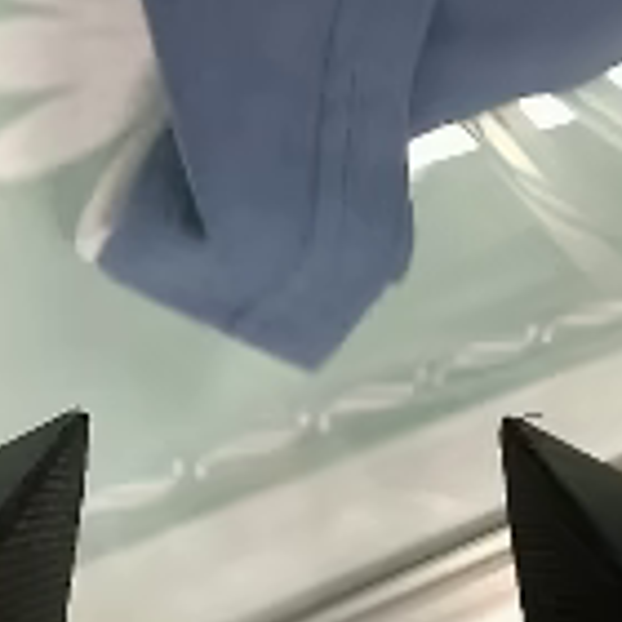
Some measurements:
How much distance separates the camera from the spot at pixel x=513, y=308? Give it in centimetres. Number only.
29.5
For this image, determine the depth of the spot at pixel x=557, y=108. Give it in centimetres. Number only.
26.1
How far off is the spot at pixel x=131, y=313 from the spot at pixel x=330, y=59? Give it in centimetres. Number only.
7.3
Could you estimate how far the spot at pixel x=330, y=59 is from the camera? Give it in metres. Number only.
0.226
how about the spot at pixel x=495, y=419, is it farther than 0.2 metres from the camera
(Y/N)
Y
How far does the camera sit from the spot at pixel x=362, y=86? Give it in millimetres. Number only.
233
